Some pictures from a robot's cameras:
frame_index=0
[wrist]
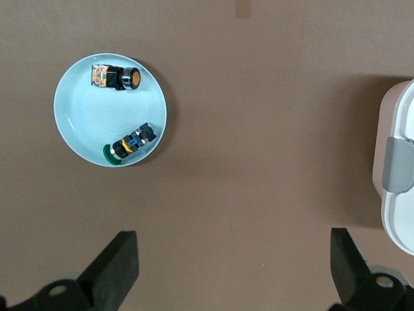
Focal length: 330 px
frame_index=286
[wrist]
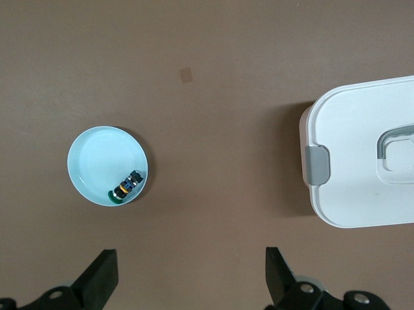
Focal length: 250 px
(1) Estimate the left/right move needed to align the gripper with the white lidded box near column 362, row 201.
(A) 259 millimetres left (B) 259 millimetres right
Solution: B
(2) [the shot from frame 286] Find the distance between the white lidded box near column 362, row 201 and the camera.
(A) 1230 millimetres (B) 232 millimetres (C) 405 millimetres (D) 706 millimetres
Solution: C
